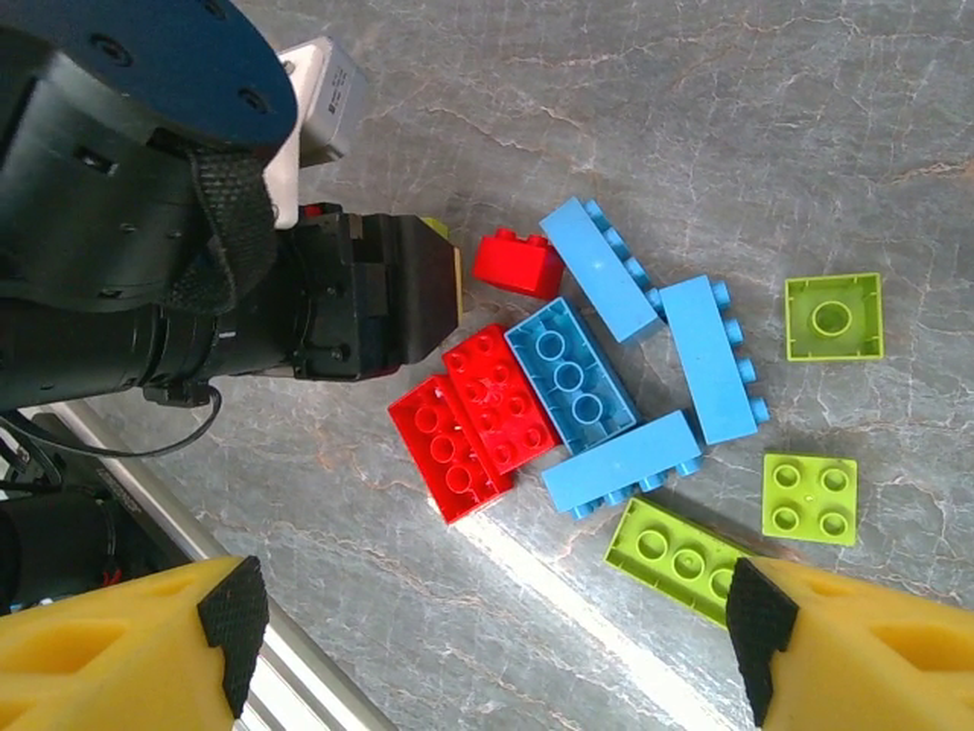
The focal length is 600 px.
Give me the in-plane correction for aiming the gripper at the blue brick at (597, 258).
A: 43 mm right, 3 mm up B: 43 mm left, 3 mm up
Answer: A
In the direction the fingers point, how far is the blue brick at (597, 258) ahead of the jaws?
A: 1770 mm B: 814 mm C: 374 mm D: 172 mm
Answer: D
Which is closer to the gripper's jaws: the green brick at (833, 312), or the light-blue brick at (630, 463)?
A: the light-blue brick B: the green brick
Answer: A
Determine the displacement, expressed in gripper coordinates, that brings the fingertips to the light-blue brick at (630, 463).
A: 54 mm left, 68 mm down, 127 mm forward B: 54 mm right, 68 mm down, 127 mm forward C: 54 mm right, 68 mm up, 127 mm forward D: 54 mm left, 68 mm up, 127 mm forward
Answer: B
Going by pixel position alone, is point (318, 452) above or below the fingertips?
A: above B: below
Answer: A
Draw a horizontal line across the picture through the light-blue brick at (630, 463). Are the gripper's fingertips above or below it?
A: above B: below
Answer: B
